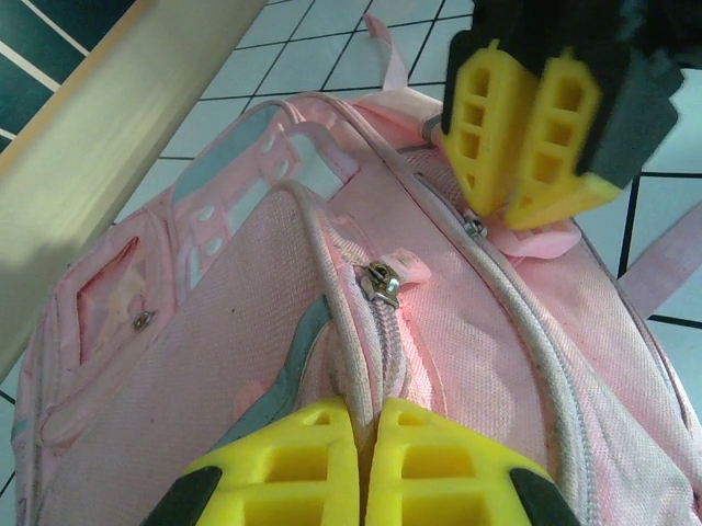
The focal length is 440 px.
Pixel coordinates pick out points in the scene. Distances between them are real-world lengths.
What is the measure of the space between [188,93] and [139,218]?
333 mm

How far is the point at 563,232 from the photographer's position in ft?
0.55

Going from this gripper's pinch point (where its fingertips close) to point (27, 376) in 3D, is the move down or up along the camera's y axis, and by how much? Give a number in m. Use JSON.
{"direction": "down", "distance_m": 0.047}

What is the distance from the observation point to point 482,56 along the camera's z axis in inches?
6.03

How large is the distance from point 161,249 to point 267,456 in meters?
0.25

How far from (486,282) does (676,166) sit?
8.78 inches

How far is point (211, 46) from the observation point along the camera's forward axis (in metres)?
0.61

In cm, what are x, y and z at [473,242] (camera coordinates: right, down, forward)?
(4.3, -0.8, 14.8)

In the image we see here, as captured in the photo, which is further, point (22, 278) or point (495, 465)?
point (22, 278)

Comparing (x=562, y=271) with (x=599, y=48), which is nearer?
(x=599, y=48)

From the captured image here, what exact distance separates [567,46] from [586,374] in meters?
0.10

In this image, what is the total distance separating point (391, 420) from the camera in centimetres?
8.0

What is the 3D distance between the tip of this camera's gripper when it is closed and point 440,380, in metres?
0.03

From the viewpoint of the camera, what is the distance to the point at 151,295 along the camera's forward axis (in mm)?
272

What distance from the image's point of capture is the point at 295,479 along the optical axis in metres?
0.07

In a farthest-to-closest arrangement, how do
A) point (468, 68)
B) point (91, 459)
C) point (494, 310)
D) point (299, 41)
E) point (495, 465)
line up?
point (299, 41) → point (91, 459) → point (468, 68) → point (494, 310) → point (495, 465)

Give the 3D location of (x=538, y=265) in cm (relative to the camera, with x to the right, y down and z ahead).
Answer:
(7.4, 0.0, 17.0)

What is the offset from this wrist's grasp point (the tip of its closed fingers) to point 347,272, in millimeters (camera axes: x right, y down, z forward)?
(-2, -32, 20)

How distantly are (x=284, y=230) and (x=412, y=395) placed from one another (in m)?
0.07

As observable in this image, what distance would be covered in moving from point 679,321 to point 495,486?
0.745ft

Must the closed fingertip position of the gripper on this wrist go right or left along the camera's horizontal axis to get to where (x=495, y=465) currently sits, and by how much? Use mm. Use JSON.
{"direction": "right", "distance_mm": 21}

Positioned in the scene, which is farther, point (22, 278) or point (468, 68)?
point (22, 278)

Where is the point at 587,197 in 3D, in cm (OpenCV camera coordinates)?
(8.0, -2.3, 14.5)

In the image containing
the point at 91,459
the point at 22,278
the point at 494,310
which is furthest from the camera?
the point at 22,278

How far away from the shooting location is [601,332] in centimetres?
14.6

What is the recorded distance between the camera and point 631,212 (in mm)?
266

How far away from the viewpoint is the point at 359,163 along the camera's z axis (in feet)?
0.70
